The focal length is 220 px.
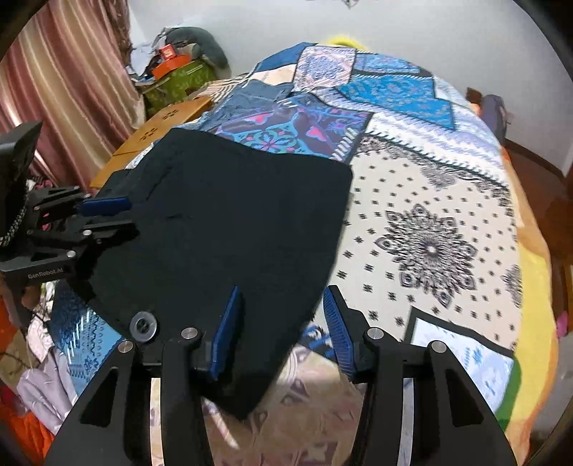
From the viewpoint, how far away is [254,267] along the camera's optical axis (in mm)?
141

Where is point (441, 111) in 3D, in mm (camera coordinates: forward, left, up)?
(278, -301, 236)

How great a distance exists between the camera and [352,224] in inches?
7.13

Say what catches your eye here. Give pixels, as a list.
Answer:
- curtain (64, 90)
- button (143, 326)

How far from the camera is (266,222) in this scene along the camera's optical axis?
16.3cm

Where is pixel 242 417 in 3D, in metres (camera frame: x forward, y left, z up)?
(0.081, 0.019, -0.088)

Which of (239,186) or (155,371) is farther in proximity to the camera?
(239,186)

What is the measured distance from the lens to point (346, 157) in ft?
0.786

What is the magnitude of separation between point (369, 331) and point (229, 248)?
10.9 centimetres

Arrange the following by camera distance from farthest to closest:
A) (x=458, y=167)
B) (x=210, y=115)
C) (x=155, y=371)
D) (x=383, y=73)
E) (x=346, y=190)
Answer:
(x=210, y=115) → (x=383, y=73) → (x=458, y=167) → (x=346, y=190) → (x=155, y=371)

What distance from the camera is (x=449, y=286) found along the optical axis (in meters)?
0.136

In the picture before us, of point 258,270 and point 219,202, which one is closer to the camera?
point 258,270

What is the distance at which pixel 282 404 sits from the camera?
8.7 centimetres

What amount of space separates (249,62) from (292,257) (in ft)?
5.778

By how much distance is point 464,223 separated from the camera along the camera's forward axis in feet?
0.554

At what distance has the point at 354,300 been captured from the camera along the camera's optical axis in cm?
13.2

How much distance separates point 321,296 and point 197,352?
8.3cm

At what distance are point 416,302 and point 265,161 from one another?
17.7 centimetres
